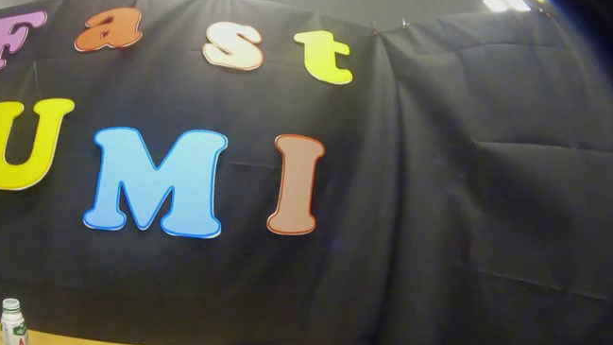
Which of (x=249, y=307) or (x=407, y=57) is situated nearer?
(x=249, y=307)

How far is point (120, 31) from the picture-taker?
658 mm

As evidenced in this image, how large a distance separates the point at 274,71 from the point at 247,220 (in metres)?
0.45

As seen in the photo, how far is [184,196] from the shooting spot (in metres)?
0.65

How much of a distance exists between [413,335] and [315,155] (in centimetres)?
58.8

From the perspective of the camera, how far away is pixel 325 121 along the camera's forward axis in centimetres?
81.8

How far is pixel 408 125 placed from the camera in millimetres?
884

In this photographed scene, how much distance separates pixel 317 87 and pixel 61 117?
659 millimetres

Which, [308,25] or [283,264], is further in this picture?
[308,25]

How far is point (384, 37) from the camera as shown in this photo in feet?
3.20

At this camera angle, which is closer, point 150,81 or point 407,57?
point 150,81

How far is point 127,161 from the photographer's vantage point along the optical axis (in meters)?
0.61

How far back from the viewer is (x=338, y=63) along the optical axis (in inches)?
34.51

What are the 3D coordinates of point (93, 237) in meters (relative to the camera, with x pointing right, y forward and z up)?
(-0.469, 0.553, -0.153)

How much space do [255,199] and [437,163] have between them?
1.649 ft

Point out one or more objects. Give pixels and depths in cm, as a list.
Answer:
- bottle [16, 337]: 28.7 cm

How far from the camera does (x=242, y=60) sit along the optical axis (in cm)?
76.6

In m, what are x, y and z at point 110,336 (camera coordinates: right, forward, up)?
(-0.446, 0.526, -0.442)
